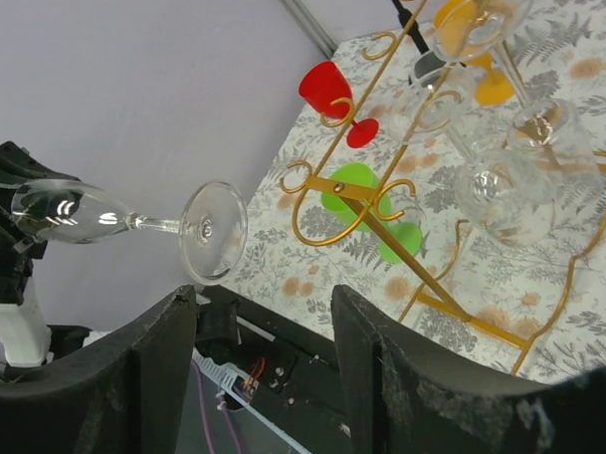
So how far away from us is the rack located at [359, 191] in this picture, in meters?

It's about 0.347 m away.

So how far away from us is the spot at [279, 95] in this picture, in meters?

It's about 1.108 m away.

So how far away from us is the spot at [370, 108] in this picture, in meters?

It's about 0.938 m away.

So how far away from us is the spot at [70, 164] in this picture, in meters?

It's about 0.799 m away.

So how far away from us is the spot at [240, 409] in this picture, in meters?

It's about 0.736 m away.

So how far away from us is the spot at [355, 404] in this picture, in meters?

It's about 0.109 m away.

